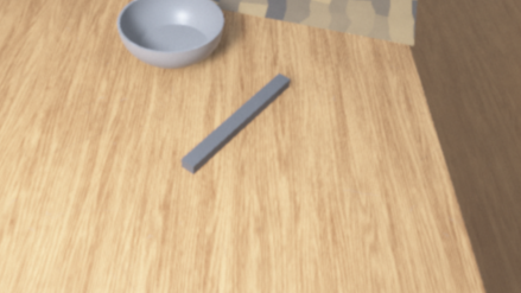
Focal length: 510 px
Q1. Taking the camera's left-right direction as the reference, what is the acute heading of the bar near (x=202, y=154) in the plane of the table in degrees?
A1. 53

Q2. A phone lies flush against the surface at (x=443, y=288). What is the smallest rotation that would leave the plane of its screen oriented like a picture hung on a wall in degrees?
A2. 90

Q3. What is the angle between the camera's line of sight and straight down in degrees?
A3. 40

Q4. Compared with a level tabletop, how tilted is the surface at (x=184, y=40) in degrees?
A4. 0

